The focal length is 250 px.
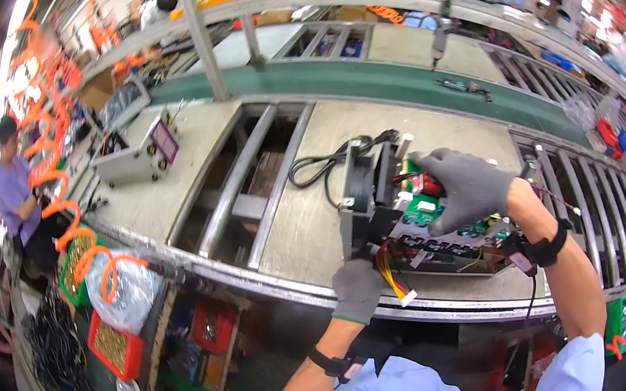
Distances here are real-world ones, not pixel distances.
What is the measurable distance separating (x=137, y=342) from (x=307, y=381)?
418 millimetres

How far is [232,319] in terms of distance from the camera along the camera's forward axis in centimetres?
79.2

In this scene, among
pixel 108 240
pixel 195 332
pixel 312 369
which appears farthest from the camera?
pixel 195 332

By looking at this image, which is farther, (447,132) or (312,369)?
(447,132)

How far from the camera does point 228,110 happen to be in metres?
0.893

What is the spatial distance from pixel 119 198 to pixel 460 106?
1.300 m

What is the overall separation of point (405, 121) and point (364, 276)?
1.753 ft

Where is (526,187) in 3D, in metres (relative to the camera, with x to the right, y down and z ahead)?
(0.249, -0.010, 0.209)

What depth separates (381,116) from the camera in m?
0.738

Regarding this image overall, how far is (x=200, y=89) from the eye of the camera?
1114mm

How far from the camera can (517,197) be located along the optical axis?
0.673 feet

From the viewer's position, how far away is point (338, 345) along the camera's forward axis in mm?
347

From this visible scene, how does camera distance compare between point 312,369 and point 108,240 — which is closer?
point 312,369

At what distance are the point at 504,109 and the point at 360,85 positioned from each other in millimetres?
602

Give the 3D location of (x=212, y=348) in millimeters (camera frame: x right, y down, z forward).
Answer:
(-384, 555, 726)

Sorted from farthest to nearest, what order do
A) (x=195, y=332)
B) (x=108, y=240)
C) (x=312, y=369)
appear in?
(x=195, y=332) → (x=108, y=240) → (x=312, y=369)

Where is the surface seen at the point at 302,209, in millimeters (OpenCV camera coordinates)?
(-26, 33, 592)

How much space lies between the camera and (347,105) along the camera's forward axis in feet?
2.616

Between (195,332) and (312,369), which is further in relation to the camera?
(195,332)

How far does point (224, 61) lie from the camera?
121.3cm

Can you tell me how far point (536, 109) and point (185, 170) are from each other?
1434 millimetres

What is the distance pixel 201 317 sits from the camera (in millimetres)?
768

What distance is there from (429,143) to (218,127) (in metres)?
0.717
